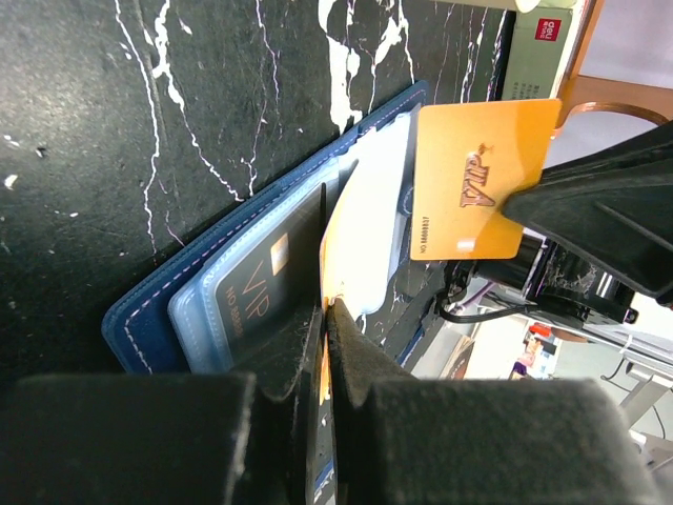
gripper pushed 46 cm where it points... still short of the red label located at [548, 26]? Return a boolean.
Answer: false
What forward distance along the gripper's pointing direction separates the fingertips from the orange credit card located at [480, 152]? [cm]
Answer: 6.2
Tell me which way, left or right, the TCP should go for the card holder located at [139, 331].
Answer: left
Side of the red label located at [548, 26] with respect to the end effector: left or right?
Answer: right
